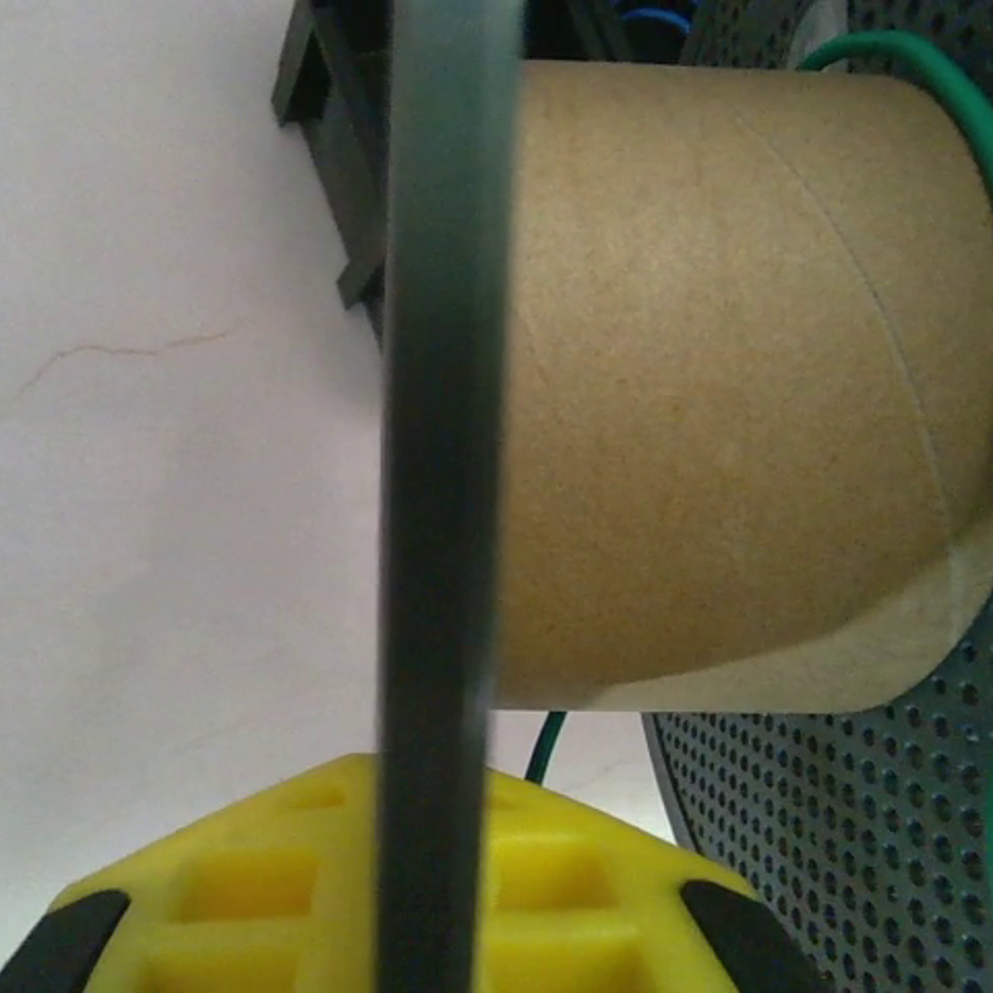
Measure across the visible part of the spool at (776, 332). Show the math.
Physical span ≈ 7.1 cm
Endpoints: (762, 710), (786, 73)
Span in pixels = √((786 − 762)² + (710 − 73)²) = 637 px
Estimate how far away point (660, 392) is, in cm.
7.5
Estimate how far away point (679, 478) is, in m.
0.077
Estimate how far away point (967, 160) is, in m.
0.081
